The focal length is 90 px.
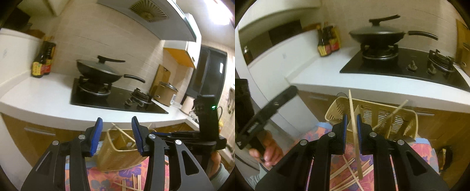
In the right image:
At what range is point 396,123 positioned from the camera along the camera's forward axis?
19.8 cm

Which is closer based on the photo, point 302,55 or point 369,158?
point 369,158

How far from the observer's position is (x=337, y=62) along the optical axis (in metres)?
0.496

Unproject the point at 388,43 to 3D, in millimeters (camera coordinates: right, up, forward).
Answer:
(176, 254, 357)

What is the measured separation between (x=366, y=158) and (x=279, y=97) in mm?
271

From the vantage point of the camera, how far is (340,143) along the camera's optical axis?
2.80 inches

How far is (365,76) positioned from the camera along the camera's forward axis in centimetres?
32.8

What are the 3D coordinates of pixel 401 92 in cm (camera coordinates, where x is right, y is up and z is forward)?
(14.8, 1.0, 24.0)

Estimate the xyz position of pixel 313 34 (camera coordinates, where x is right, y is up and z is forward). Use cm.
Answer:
(-31.1, 49.2, 55.9)

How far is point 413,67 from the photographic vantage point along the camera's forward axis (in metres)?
0.284

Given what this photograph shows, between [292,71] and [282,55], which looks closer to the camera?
[282,55]

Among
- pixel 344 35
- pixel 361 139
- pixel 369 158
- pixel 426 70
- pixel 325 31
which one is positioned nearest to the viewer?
pixel 361 139

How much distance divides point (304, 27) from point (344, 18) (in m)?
0.355

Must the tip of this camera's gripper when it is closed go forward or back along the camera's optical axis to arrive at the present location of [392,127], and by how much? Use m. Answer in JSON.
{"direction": "forward", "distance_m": 0.084}

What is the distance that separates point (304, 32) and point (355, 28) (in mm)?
422

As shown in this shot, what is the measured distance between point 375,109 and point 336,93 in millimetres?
193

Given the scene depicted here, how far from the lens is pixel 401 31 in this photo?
0.309 meters

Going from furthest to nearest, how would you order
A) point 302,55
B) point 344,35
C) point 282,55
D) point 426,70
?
point 344,35, point 302,55, point 282,55, point 426,70

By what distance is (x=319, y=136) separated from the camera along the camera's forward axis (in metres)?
0.300

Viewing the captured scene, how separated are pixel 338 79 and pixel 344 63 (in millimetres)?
161

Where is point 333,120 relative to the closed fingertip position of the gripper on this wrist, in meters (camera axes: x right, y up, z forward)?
(-0.041, -0.016, 0.053)

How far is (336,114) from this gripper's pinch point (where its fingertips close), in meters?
0.099

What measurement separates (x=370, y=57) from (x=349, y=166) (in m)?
0.476

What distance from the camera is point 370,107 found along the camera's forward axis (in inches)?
7.94

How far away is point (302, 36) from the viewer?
0.471m

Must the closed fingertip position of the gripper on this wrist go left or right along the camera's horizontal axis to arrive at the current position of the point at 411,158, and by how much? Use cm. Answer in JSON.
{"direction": "right", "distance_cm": 4.7}

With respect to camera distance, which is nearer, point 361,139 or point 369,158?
point 361,139
